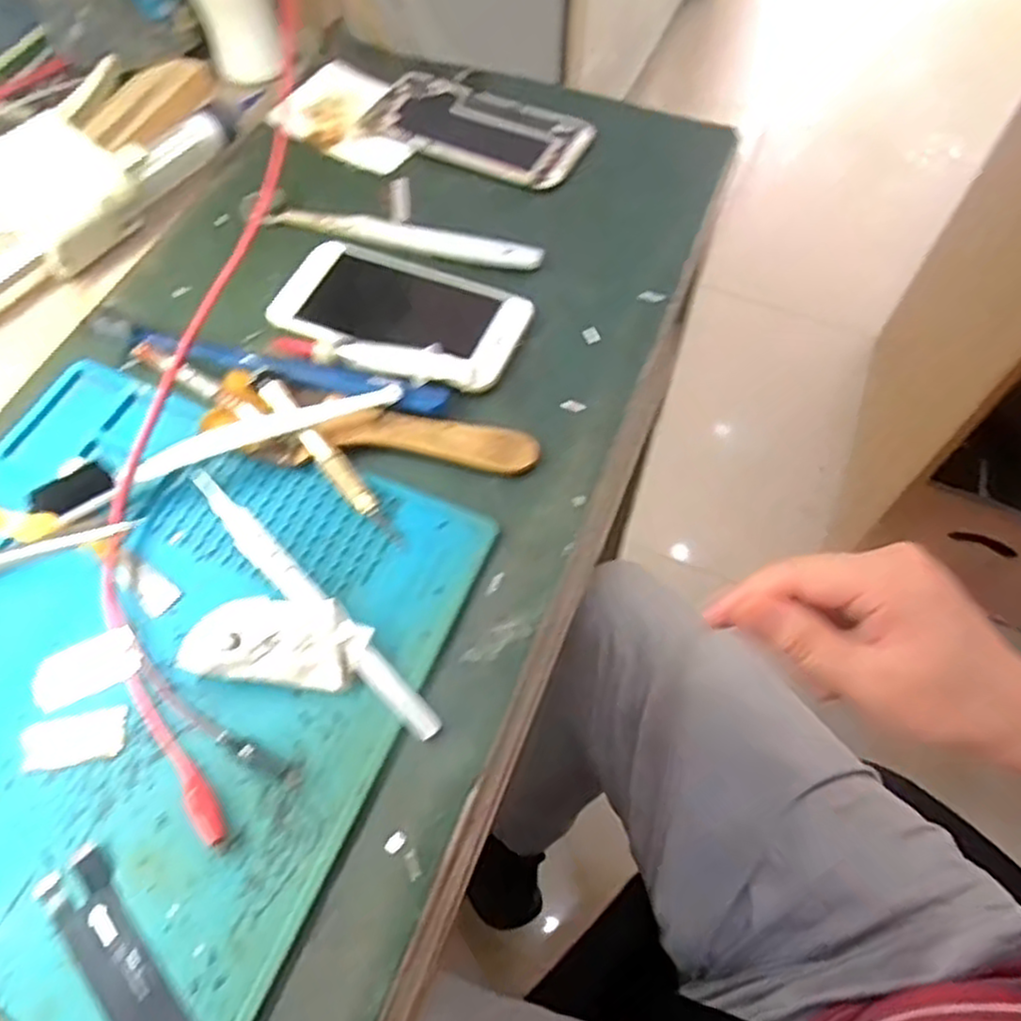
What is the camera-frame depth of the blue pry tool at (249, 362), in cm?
37.9
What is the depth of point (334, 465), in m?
0.35
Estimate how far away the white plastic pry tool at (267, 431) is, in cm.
36.4
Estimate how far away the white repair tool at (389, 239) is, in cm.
44.5
